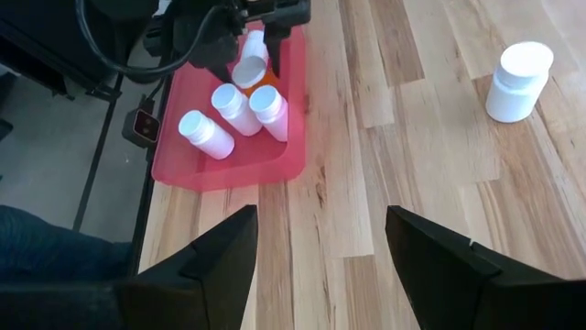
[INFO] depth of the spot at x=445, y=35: 36.2 cm
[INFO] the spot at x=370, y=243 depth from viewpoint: 29.9 cm
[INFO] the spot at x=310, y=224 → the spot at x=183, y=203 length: 19.4 cm
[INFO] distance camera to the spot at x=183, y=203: 41.5 cm
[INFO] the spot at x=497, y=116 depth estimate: 29.3 cm
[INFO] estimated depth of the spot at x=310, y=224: 33.2 cm
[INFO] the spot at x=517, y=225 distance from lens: 25.7 cm
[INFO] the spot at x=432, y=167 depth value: 30.6 cm
